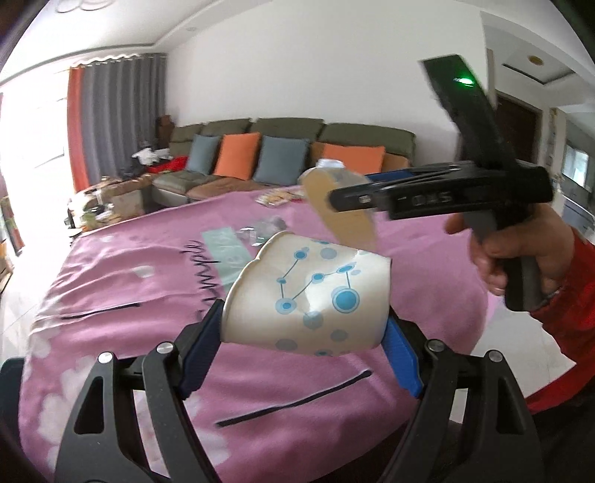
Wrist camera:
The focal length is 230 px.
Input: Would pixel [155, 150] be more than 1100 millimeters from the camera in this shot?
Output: Yes
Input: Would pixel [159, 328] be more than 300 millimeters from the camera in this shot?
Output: No
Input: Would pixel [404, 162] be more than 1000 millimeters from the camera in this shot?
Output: Yes
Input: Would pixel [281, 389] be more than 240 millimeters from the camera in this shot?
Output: No
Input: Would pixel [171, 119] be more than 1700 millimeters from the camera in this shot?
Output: Yes
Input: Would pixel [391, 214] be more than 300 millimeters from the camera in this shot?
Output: No
